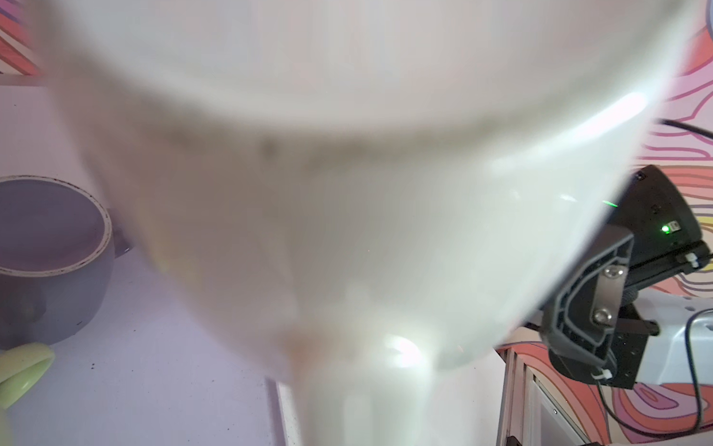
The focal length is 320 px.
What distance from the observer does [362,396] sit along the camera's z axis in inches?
2.99

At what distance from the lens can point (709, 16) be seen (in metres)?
0.438

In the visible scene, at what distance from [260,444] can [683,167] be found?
67.0 cm

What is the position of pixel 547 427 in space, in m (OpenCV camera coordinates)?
(0.363, 0.362, 0.591)

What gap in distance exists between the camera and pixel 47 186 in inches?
8.59

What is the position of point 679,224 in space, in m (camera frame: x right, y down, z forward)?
(0.213, 0.001, 0.211)

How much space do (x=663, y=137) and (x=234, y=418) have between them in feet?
2.208

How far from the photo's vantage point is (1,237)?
189 millimetres

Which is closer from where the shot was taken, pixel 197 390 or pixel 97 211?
pixel 97 211

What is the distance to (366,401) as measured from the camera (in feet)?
0.247

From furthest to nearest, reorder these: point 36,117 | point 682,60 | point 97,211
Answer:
point 682,60, point 36,117, point 97,211

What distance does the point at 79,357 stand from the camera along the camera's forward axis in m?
0.242

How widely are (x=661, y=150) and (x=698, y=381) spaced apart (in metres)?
0.379

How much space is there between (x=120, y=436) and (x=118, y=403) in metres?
0.022

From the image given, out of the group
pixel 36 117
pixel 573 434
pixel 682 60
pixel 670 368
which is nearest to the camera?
pixel 670 368

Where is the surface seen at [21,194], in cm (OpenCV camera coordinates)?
(-21.4, -1.7, 20.7)

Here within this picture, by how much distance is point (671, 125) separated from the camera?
18.63 inches

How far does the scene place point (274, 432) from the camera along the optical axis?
0.968 feet

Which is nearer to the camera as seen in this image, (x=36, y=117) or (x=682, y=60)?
(x=36, y=117)

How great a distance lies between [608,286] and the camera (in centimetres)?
16.4

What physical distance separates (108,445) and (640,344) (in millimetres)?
405

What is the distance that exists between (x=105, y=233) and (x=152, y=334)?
0.104 m

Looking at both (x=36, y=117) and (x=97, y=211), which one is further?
(x=36, y=117)
